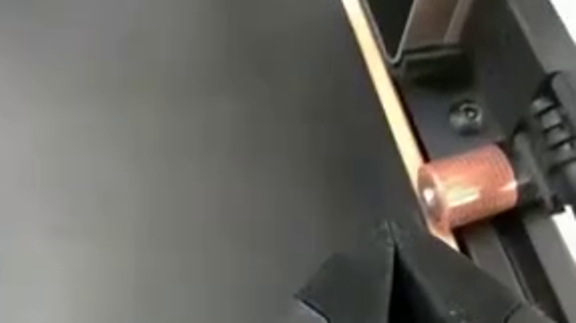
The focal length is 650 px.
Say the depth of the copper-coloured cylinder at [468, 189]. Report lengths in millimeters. 129 millimeters
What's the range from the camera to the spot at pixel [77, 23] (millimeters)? 183 millimeters
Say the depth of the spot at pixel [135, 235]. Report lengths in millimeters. 157 millimeters
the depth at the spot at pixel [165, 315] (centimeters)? 14.6 centimeters
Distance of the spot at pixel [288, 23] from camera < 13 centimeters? no
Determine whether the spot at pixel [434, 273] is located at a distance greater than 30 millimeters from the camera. yes
